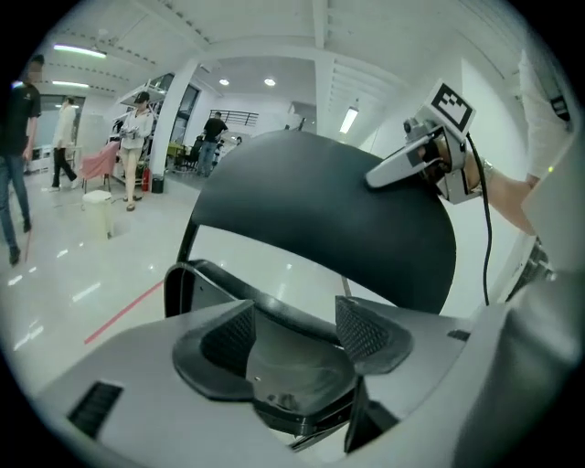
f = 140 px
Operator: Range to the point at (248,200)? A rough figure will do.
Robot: I'd estimate 194 millimeters.
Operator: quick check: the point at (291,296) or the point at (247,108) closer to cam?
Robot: The point at (291,296) is nearer.
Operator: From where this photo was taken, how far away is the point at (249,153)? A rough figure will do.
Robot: It's about 197 millimeters away.
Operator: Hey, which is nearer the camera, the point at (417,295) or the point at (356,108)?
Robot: That would be the point at (417,295).
